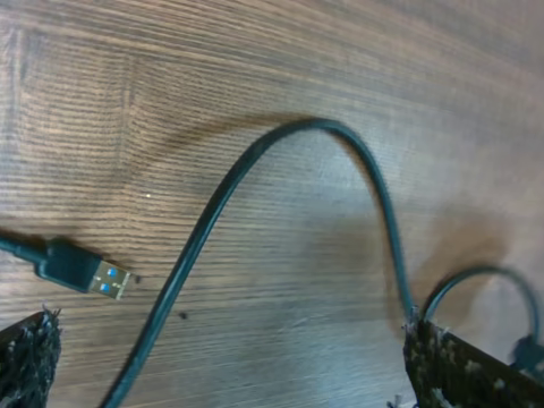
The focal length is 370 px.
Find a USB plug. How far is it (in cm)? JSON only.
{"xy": [75, 268], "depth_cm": 14.0}
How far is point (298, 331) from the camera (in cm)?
19.7
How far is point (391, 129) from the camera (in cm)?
19.8
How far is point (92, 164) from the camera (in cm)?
13.8
